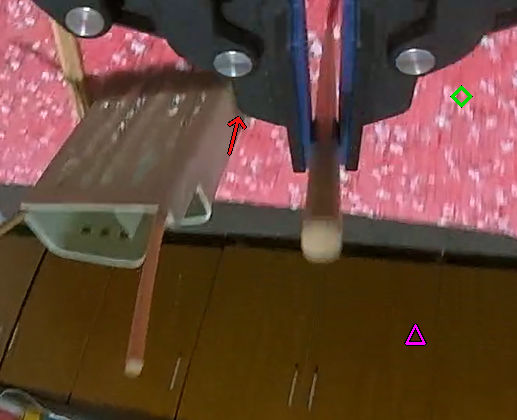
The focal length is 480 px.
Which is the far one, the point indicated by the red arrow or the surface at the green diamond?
the point indicated by the red arrow
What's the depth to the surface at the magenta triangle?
134.0 centimetres
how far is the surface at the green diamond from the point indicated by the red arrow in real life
17.0 centimetres
